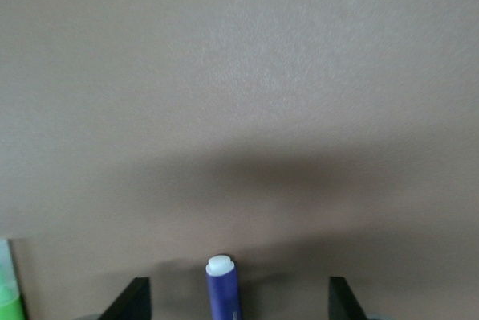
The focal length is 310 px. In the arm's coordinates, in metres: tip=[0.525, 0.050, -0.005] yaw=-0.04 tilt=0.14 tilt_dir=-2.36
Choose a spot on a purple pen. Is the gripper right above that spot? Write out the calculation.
Purple pen: pixel (225, 312)
Spot straight below the gripper: (239, 285)
Offset right in the image ≈ -0.005 m
Offset up in the image ≈ -0.007 m
Image right, in the arm's axes = (cos(yaw), sin(yaw)) = (cos(-0.04), sin(-0.04)) = (0.999, -0.040)
Image up, in the arm's axes = (-sin(yaw), cos(yaw)) = (0.040, 0.999)
Move = offset right × image right + offset up × image up = -0.005 × (0.999, -0.040) + (-0.007) × (0.040, 0.999) = (-0.005, -0.007) m
New position = tip + move = (0.525, 0.050) + (-0.005, -0.007) = (0.520, 0.043) m
Distance to move = √((-0.005)² + (-0.007)²) = 0.009 m
Lined up (within 0.02 m)? 0.009 < 0.02, so yes
